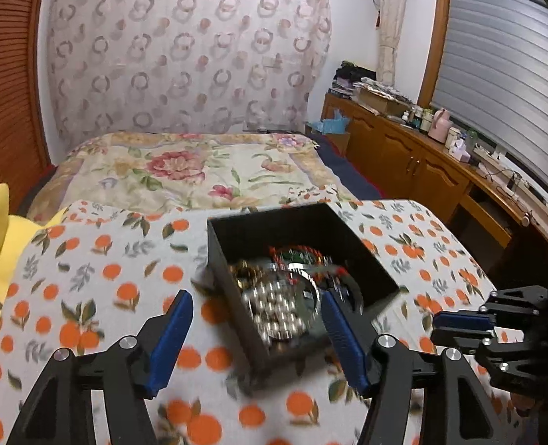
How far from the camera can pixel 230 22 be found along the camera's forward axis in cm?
139.2

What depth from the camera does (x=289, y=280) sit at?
209 millimetres

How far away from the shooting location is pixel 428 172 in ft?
4.114

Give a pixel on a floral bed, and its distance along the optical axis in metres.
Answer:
(186, 167), 0.964 metres

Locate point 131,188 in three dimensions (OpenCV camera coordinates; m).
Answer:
(-0.512, -0.126, 0.776)

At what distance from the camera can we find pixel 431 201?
125.7cm

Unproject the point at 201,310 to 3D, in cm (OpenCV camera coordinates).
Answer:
(-6.3, 7.7, 19.9)

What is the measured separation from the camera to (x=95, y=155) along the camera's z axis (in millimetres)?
854

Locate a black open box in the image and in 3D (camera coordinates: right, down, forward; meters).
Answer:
[298, 239], at (0.027, 0.019, 0.270)

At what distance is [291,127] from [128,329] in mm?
2191

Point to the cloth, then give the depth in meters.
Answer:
[99,279], 0.194 meters

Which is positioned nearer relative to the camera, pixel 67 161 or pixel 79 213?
pixel 79 213

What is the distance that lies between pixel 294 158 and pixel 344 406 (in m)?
1.142

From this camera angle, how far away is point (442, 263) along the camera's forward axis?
1.025 ft

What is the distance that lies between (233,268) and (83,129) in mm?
2070

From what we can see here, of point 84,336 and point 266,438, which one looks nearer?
point 266,438

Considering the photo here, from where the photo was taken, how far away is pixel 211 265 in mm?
227

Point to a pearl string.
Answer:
(278, 311)

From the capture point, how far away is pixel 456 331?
134mm

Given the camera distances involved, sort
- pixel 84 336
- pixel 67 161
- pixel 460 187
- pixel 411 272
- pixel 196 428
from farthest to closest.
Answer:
pixel 460 187 → pixel 67 161 → pixel 411 272 → pixel 84 336 → pixel 196 428

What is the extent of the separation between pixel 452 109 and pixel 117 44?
252.9 cm
